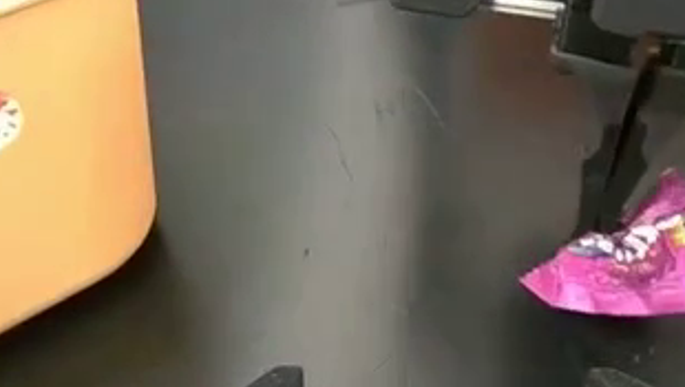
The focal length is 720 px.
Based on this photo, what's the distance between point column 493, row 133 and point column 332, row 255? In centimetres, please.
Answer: 11.3cm
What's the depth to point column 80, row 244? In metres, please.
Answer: 0.259m
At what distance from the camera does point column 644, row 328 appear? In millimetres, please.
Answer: 255mm
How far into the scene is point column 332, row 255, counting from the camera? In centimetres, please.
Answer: 29.3cm
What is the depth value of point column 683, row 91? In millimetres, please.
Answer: 242mm
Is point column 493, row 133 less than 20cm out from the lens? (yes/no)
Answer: no
